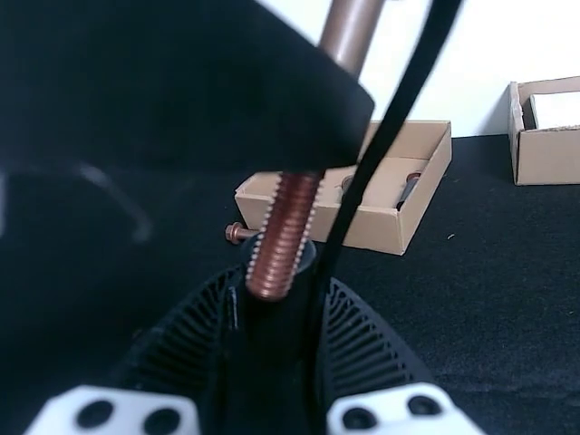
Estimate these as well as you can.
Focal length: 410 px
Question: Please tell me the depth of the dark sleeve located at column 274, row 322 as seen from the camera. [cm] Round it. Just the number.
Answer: 11

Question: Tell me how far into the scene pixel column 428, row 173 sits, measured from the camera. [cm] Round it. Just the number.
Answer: 35

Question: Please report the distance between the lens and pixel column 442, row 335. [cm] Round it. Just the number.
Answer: 25

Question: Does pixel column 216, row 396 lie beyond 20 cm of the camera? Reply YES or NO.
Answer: NO

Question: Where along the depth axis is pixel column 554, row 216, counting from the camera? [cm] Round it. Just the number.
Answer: 32

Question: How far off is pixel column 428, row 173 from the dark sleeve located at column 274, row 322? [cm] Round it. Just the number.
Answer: 28

